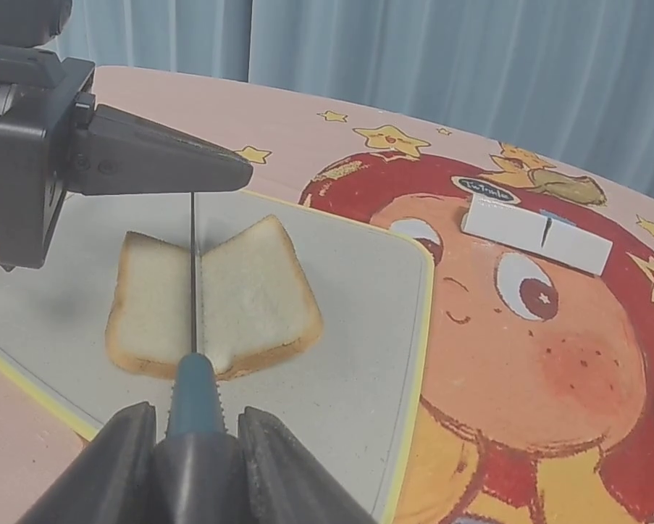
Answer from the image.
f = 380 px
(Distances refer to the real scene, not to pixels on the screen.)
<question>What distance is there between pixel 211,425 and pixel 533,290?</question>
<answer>around 23.8 centimetres</answer>
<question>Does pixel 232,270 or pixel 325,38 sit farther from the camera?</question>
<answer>pixel 325,38</answer>
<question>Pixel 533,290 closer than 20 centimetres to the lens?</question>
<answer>nope</answer>
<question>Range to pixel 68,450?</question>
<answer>around 11.5 centimetres</answer>
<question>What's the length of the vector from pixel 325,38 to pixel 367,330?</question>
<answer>around 88.3 centimetres</answer>
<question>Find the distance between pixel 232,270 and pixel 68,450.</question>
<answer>around 10.9 centimetres</answer>
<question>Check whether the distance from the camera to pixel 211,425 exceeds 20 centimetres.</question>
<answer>nope</answer>
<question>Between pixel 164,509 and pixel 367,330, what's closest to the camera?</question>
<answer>pixel 164,509</answer>
